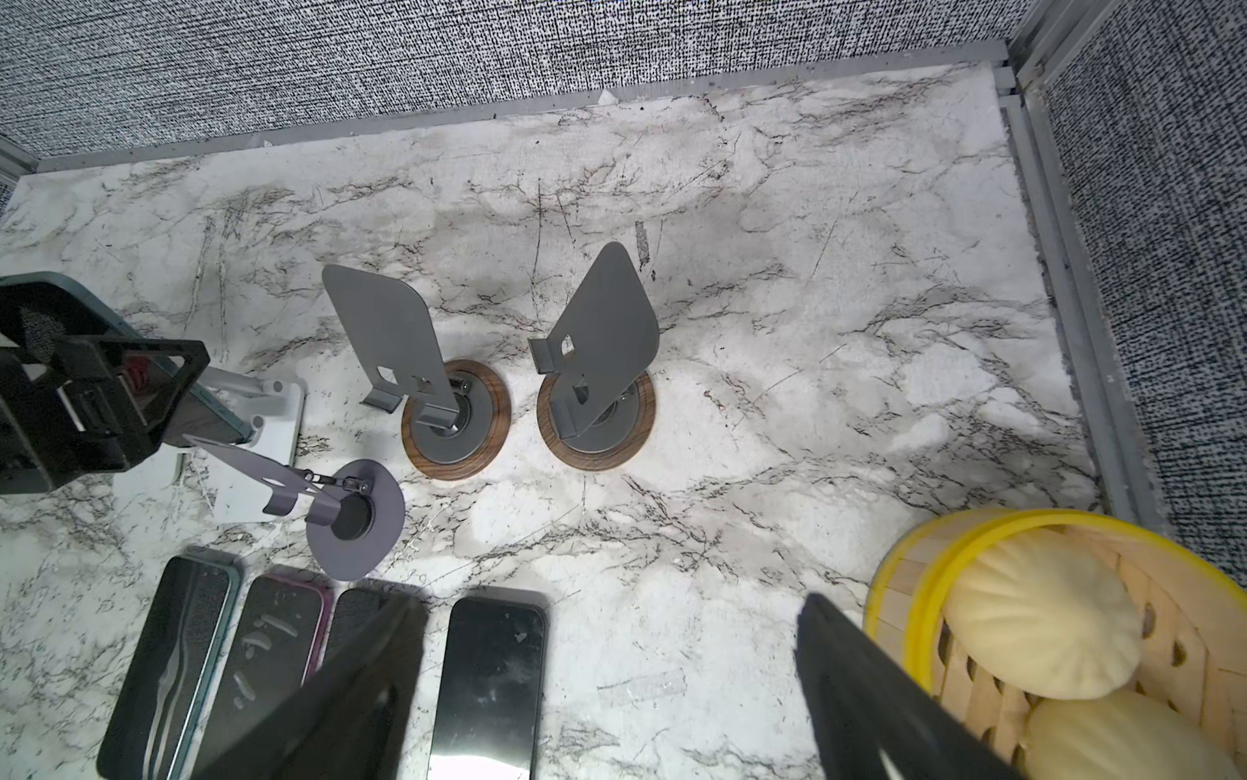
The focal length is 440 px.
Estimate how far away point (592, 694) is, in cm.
29.2
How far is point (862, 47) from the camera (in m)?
0.412
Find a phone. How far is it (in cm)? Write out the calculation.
Pixel: (495, 635)
Endpoints: (440, 686), (539, 699)
Apparent size = √((539 − 440)² + (699 − 686)²) = 100 px
Physical size ≈ 7.1 cm
Distance = focal length × physical size ÷ apparent size = 440 × 7.1 ÷ 100 = 31.2 cm
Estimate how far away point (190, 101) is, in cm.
50.4
